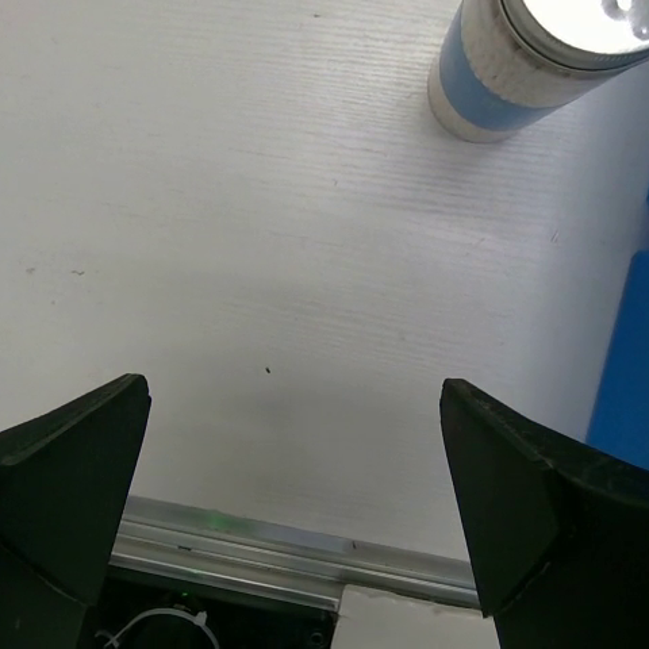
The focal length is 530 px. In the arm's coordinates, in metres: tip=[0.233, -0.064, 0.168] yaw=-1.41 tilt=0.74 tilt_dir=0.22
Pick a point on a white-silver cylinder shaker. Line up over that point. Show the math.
White-silver cylinder shaker: at (517, 60)
Going straight down, the gripper lands at: (316, 317)
Gap right in the image ≈ 0.065 m
Gap up in the image ≈ 0.096 m
Image right, in the arm's axes = (cos(yaw), sin(yaw)) = (cos(-1.41), sin(-1.41)) = (0.160, -0.987)
Image up, in the arm's axes = (-sin(yaw), cos(yaw)) = (0.987, 0.160)
Move = gap right × image right + gap up × image up = 0.065 × (0.160, -0.987) + 0.096 × (0.987, 0.160) = (0.105, -0.049) m
New position = tip + move = (0.233, -0.064) + (0.105, -0.049) = (0.338, -0.113) m
Distance to move = √(0.105² + (-0.049)²) = 0.116 m
Lined up before the move (within 0.02 m)? 0.116 ≥ 0.02, so no
